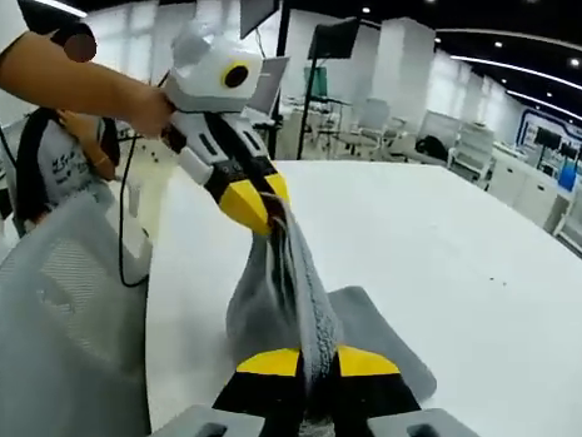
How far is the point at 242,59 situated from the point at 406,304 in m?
0.374

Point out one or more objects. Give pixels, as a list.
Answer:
- towel (284, 294)
- grey mesh chair (46, 326)

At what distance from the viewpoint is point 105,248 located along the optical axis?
0.998 ft

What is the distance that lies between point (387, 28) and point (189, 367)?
545.5 centimetres

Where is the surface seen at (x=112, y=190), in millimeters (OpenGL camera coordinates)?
(-705, 116, -868)

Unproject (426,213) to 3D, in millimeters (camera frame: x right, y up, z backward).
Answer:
(358, 17, -643)

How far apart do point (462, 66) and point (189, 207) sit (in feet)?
22.151

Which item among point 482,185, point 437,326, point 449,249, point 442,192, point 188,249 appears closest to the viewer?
point 437,326

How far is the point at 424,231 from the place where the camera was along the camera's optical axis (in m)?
0.559

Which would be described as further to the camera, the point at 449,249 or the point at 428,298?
the point at 449,249

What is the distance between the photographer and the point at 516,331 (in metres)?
0.288

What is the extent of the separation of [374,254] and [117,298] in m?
0.423

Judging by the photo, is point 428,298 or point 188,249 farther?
point 188,249

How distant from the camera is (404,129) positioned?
3592 mm

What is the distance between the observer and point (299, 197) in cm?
65.2

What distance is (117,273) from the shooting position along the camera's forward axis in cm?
30.9

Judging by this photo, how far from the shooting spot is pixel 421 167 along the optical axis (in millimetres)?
1075

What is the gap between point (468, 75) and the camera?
181.46 inches
